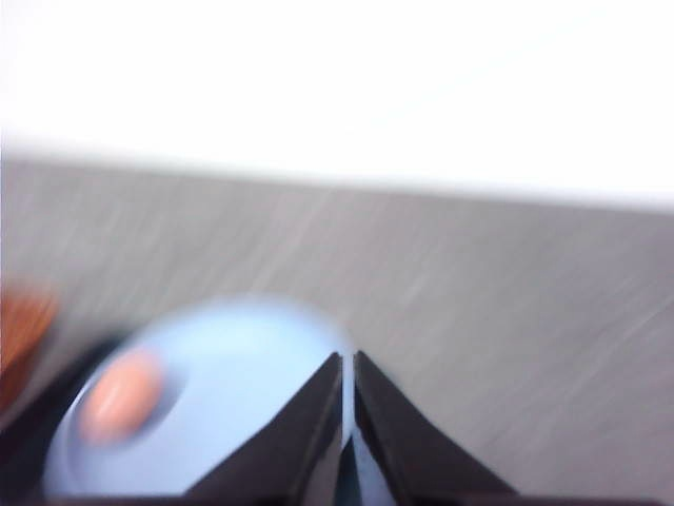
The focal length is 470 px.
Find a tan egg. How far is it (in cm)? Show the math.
Location: (122, 400)
Endpoints: (98, 381), (146, 418)
Span in the image = sqrt((146 - 98)^2 + (418 - 381)^2) = 61 px
Actual span: about 4.1 cm
Distance from the camera = focal length * actual span / span in the image = 470 * 4.1 / 61 = 31.6 cm
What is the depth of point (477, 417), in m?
0.351
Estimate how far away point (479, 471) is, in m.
0.071
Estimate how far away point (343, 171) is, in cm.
72.4
